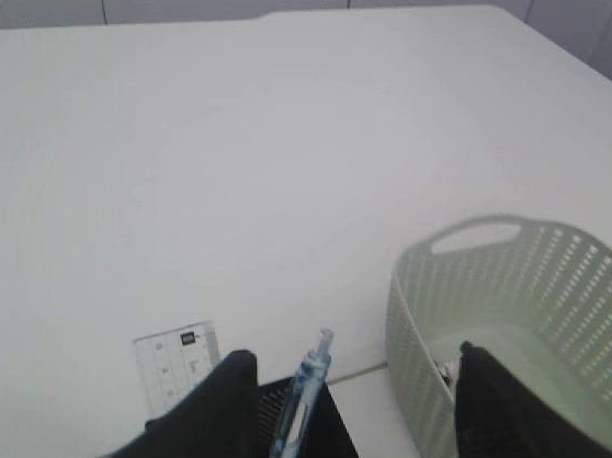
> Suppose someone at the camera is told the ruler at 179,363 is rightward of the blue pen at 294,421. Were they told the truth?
no
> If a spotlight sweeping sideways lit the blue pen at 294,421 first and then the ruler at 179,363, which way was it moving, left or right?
left
